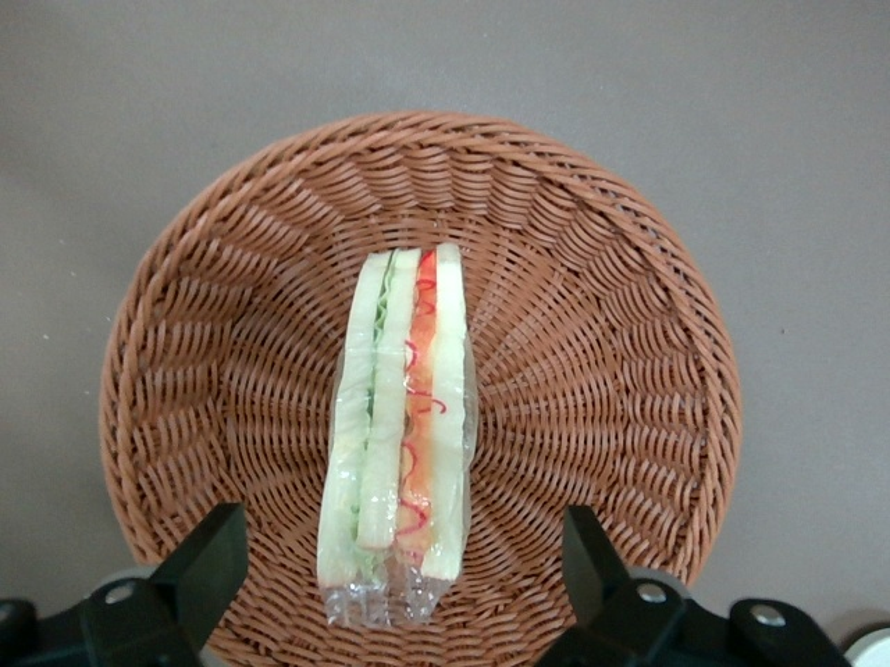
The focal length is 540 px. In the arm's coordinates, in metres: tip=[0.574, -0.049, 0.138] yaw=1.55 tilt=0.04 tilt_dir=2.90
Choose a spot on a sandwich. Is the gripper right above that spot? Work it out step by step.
Sandwich: pixel (399, 431)
Going straight down, the gripper lands at: (412, 486)
Gap right in the image ~ -0.005 m
Gap up in the image ~ 0.015 m
Image right, in the arm's axes = (cos(yaw), sin(yaw)) = (cos(1.55), sin(1.55)) = (0.021, 1.000)
Image up, in the arm's axes = (-sin(yaw), cos(yaw)) = (-1.000, 0.021)
Move = gap right * image right + gap up * image up = -0.005 * (0.021, 1.000) + 0.015 * (-1.000, 0.021) = (-0.015, -0.005) m
Target = tip + move = (0.574, -0.049) + (-0.015, -0.005) = (0.559, -0.054) m
Distance to move = sqrt((-0.015)**2 + (-0.005)**2) = 0.016 m
Lined up (within 0.02 m)? 0.016 < 0.02, so yes
